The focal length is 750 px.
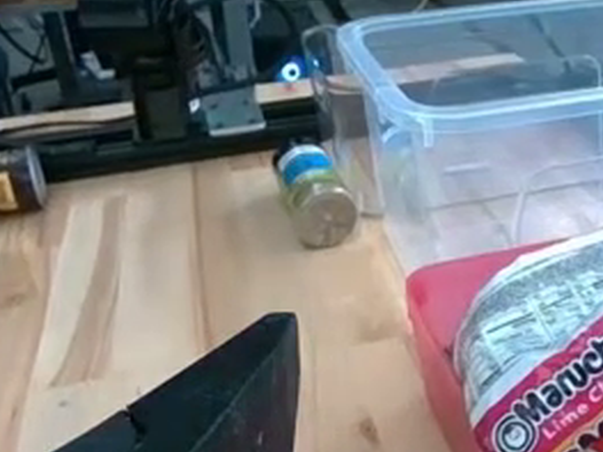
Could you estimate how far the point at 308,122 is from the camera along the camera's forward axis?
0.702m

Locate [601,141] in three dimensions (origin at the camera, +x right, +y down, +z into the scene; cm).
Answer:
(15.0, -4.3, 36.2)

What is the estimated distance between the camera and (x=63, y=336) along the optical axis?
1.565ft

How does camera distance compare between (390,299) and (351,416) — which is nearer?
(351,416)

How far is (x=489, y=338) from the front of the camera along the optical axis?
0.273 meters

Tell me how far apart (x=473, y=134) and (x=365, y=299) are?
6.18 inches

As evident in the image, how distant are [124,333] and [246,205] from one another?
0.169m

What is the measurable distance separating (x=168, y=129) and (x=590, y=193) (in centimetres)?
40.5

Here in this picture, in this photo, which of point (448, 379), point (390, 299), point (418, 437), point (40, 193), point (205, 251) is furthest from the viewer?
point (40, 193)

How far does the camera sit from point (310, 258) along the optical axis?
20.60 inches

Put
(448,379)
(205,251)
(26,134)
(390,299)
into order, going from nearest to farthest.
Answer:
(448,379), (390,299), (205,251), (26,134)

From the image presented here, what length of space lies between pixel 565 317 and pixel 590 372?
0.082 ft

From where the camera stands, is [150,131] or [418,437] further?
[150,131]

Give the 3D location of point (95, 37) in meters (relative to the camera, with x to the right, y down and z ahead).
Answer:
(-0.161, -0.150, 0.628)

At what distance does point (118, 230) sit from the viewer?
589mm

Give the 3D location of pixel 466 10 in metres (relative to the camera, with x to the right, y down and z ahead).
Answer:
(0.110, -0.143, 0.491)

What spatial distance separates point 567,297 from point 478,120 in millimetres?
101

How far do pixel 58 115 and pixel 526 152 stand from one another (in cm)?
54.6

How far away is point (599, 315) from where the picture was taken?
0.255 meters

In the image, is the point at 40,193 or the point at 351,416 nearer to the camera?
the point at 351,416

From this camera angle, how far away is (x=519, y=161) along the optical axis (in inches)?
14.33

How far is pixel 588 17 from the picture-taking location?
0.501m

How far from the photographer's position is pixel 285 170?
560 mm
